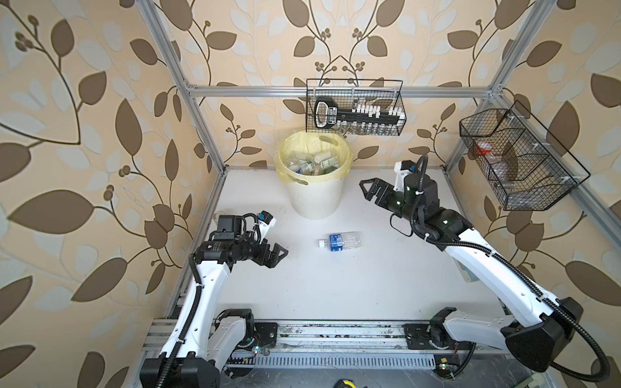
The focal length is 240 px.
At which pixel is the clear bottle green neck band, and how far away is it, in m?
(332, 162), 0.957 m
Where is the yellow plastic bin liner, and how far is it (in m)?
(312, 142), 0.994 m
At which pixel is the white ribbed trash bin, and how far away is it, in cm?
(316, 200), 91.9 cm
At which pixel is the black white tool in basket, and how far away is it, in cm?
(327, 114), 84.8 cm
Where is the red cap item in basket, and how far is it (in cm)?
(484, 148), 81.7 cm
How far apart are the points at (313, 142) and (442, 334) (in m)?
0.78
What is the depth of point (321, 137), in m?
0.97
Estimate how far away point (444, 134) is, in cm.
108.9
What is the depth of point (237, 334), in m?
0.61
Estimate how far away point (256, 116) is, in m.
1.04
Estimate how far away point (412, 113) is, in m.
1.02
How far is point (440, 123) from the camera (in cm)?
105.3
